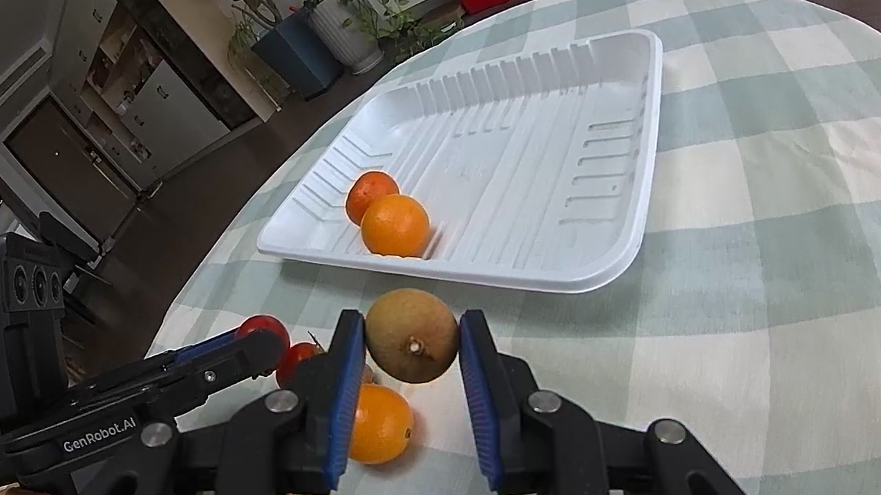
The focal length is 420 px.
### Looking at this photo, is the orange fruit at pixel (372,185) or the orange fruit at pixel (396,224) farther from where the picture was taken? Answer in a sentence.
The orange fruit at pixel (372,185) is more distant.

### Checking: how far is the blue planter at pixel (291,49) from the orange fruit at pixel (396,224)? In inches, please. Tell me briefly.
Estimated: 97.0 in.

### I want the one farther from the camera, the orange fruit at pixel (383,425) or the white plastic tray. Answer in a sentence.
It's the white plastic tray.

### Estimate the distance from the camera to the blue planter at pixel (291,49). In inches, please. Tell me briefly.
Roughly 92.9 in.

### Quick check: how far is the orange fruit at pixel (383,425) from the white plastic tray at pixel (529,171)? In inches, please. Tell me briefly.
approx 6.4 in

